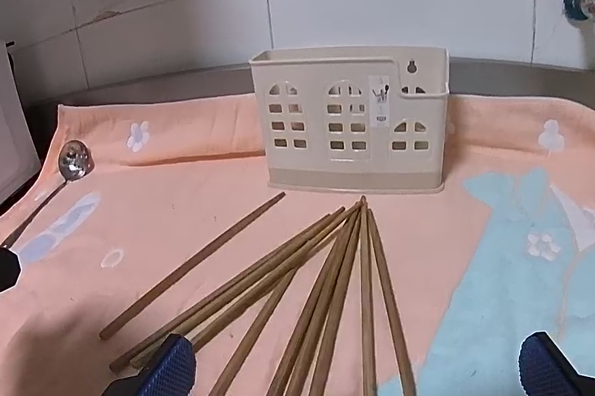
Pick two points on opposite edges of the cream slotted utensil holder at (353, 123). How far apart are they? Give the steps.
Physical size ≈ 18.8 cm
Opposite edges: (260, 123), (446, 118)
Apparent size = √((446 − 260)² + (123 − 118)²) = 186 px
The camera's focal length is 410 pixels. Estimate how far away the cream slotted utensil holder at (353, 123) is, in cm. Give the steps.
Distance from the camera = focal length × physical size ÷ apparent size = 410 × 18.8 ÷ 186 = 41.4 cm
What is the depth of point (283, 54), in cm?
40.8
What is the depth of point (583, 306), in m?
0.27
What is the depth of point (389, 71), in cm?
34.5
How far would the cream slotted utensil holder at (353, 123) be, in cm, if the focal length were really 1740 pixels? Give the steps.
Distance from the camera = focal length × physical size ÷ apparent size = 1740 × 18.8 ÷ 186 = 175.9 cm
